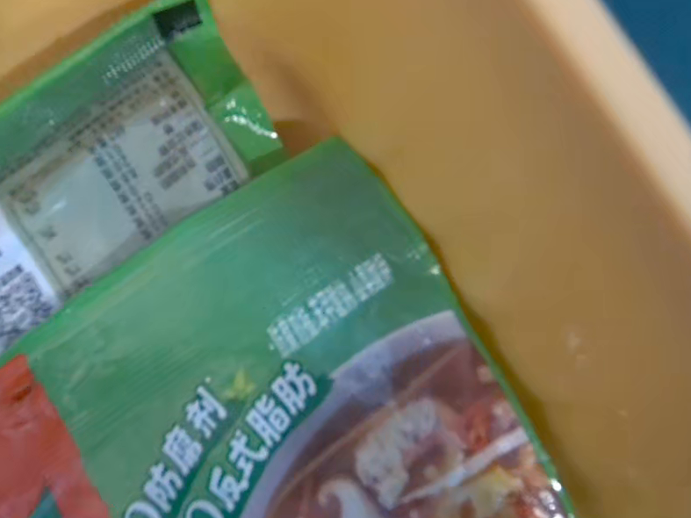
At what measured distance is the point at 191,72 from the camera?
3.84 inches

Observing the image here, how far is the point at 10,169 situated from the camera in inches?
3.44

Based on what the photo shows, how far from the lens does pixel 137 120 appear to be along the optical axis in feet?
0.305

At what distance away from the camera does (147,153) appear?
0.304 feet

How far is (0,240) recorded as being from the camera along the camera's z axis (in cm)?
8.5

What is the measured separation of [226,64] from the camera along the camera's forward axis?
9.9 cm

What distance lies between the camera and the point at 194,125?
96mm

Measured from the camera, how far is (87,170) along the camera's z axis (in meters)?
0.090
